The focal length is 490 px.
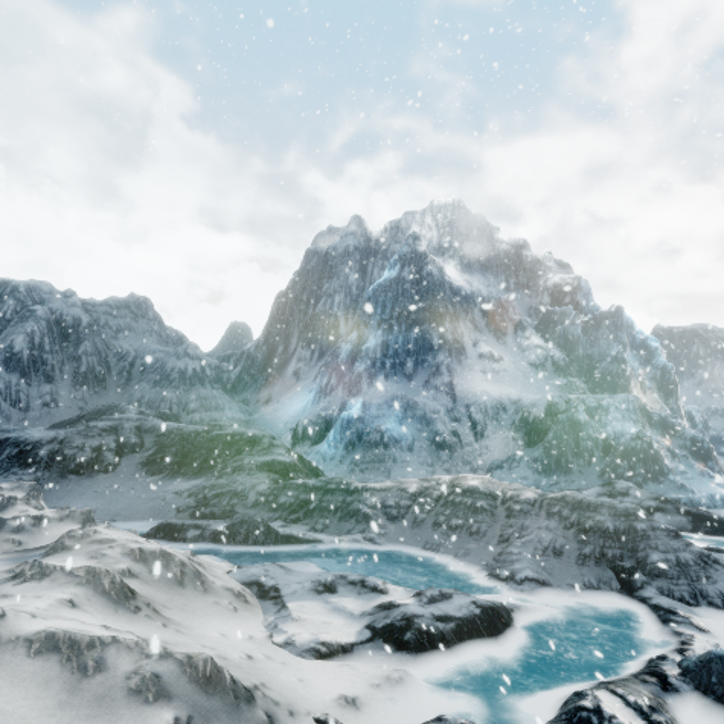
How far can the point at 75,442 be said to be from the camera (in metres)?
19.1

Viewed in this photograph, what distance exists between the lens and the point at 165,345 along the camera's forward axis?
1596 inches

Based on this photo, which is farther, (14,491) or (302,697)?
(14,491)

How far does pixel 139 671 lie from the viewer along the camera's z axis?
440cm

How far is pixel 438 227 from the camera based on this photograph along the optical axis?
52685mm

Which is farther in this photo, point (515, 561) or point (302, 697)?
point (515, 561)

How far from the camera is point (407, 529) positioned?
13.2 m

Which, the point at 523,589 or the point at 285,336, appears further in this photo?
the point at 285,336

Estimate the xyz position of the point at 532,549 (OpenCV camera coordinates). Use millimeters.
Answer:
(3864, 4195, 10732)

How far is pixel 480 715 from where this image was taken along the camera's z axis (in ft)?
18.5

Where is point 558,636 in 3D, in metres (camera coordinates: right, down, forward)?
(3.22, 4.45, 7.76)

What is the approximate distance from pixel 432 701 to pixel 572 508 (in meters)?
7.61

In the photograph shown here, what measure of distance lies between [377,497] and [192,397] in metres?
22.9

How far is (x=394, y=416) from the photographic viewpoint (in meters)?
26.3

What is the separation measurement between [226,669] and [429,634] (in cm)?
318

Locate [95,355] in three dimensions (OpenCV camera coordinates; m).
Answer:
(-17.42, -0.48, 34.14)

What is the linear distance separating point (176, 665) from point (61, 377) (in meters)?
32.1

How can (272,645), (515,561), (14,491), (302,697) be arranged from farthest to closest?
(14,491) → (515,561) → (272,645) → (302,697)

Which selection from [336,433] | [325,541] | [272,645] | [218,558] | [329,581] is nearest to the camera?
[272,645]

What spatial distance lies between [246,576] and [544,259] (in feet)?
165

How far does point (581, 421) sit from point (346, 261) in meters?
32.6

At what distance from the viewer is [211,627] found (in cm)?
662

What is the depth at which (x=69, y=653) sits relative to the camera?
448 cm
